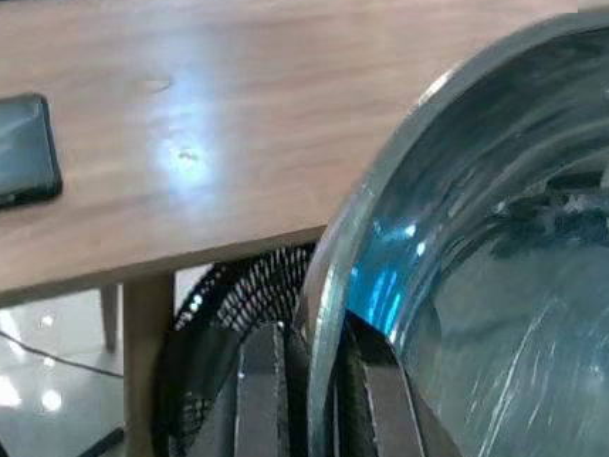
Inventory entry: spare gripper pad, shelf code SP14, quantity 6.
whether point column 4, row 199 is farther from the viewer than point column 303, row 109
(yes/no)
No
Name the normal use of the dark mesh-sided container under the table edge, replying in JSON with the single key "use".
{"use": "holding items or waste"}
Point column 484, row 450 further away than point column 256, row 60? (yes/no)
No
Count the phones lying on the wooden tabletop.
There is one phone on the tabletop.
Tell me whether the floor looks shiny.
Yes, it looks shiny.
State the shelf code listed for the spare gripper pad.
The shelf code is SP14.
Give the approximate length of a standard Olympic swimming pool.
A standard Olympic swimming pool is 50 metres long.
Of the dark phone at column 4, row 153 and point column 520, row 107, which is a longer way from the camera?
dark phone at column 4, row 153
